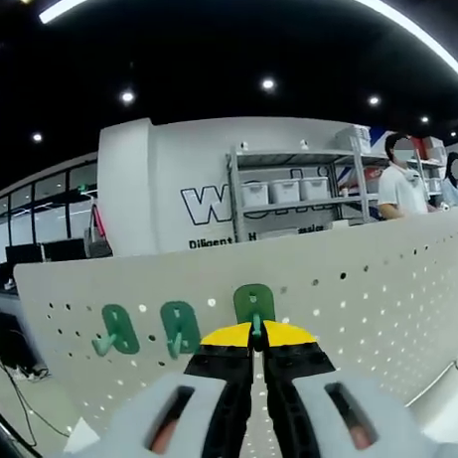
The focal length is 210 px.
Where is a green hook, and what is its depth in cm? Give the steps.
Position in the image: (254, 306)
Opposite edges: (235, 312), (274, 309)
Span in pixels = √((274 − 235)² + (312 − 309)²) = 39 px
Real span ≈ 2.4 cm
Distance = focal length × real span ÷ span in pixels = 210 × 2.4 ÷ 39 = 12.9 cm
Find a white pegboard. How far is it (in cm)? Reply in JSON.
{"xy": [367, 299], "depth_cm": 16.2}
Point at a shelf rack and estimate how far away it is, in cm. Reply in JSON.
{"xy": [303, 204], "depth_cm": 215.3}
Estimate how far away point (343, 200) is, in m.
2.328
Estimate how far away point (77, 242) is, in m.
2.051
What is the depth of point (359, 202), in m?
2.516
